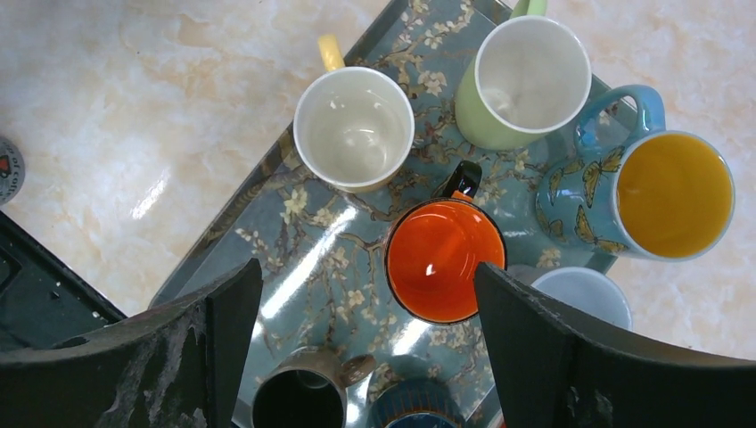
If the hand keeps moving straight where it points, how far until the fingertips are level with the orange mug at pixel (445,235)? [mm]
134 millimeters.
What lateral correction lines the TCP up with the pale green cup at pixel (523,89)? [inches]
Right 5.2 inches.
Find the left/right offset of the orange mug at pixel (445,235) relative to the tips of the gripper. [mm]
Right 66 millimeters.
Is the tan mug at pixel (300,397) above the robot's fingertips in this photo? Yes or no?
No.
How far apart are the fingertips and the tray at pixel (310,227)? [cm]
21.5 centimeters.
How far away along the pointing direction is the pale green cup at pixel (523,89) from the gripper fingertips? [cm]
22.3 centimeters.
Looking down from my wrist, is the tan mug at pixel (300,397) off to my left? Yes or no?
Yes.
